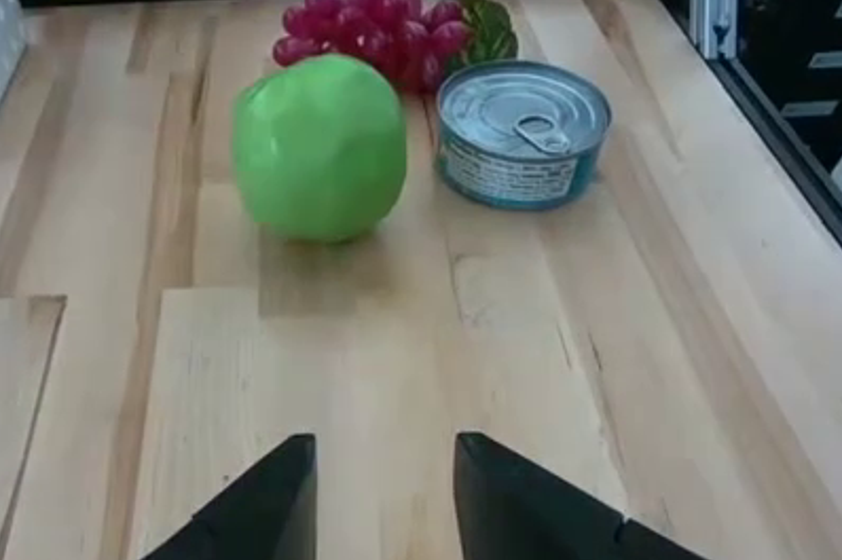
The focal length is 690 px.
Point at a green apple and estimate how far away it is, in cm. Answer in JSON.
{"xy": [318, 123], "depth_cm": 27.6}
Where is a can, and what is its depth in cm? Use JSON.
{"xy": [525, 117], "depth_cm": 34.1}
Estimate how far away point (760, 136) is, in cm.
37.6
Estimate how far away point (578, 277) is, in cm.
31.1
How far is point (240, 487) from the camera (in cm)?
8.3
